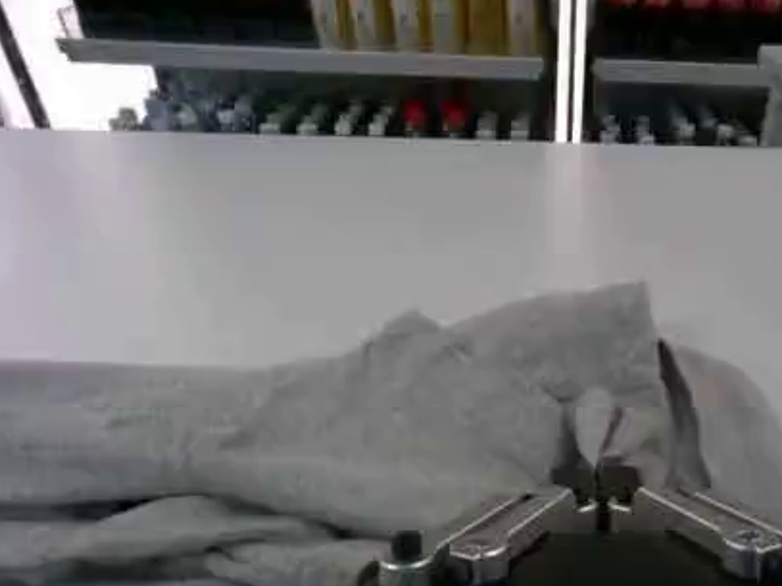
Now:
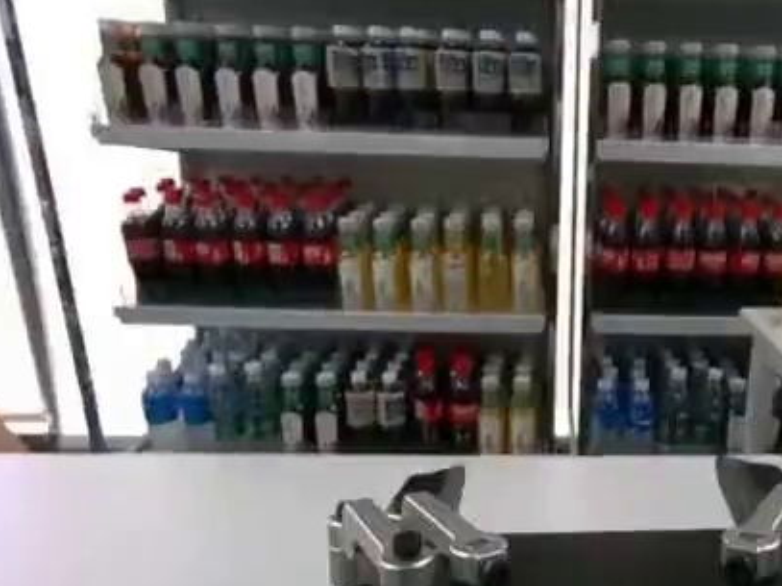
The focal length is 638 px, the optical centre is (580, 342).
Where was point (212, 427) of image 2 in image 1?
hidden
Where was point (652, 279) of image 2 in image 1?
[664, 16]
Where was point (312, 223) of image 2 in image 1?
out of view
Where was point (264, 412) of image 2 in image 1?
hidden
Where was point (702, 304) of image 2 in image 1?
[717, 49]
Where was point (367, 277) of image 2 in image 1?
[343, 8]
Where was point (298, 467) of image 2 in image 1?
[280, 143]
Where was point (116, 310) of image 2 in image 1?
[60, 43]
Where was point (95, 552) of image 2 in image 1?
[61, 198]
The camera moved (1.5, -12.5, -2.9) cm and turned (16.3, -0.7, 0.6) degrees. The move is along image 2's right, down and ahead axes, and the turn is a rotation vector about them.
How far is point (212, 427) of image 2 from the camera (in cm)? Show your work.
Match in image 1: hidden, so can't triangulate
Depth ≈ 139.0 cm
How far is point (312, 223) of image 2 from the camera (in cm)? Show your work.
Match in image 1: out of view, so can't triangulate
Depth ≈ 130.0 cm
